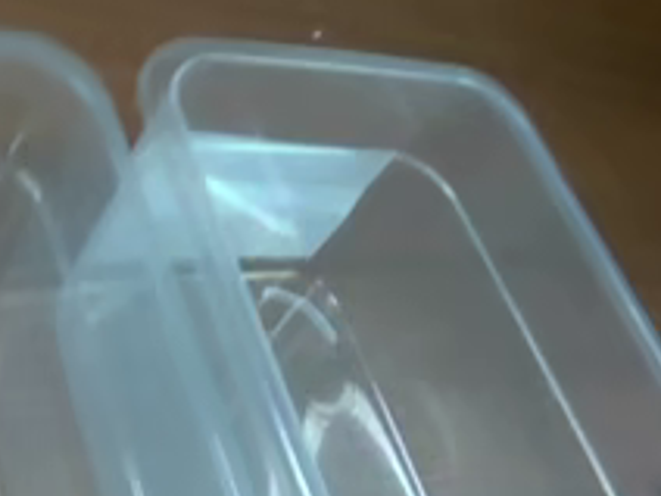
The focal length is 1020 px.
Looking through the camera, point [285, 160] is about 0.305 metres away.
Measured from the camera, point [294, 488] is 0.194 metres away.
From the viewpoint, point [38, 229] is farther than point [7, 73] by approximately 0.035 metres.
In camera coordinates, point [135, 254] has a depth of 0.223 metres.
